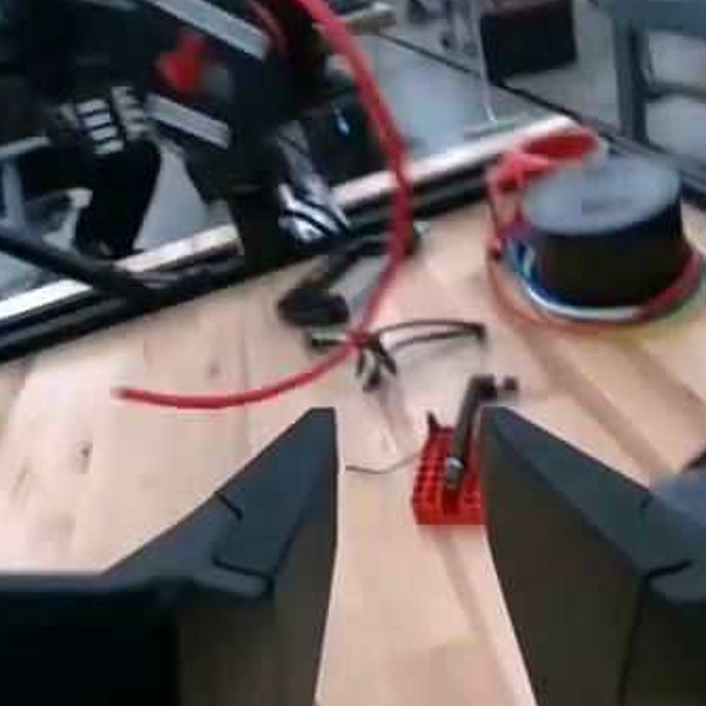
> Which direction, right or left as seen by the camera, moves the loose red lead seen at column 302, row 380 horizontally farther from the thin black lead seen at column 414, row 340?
left
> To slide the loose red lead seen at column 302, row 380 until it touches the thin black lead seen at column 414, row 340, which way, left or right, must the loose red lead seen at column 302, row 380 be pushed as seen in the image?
right
